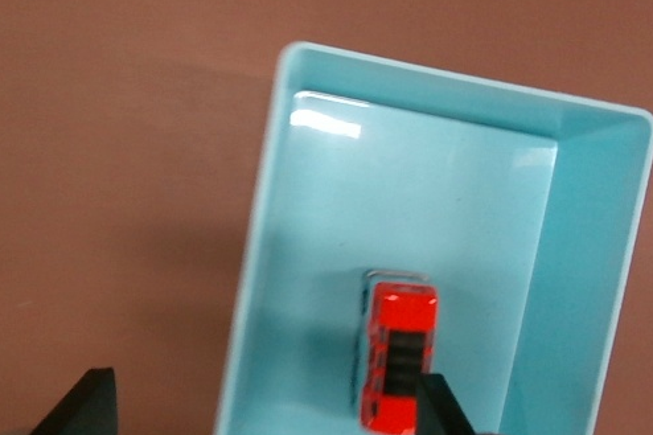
Prompt: Which way must you shift to be aligned with the bus located at x=397, y=360: left or right? Tell me briefly.
Response: Right, as far as I can tell.

Prompt: how much further forward from the fingertips to the bus located at x=397, y=360
Tell me briefly.
Response: 18.7 cm along the approach axis.

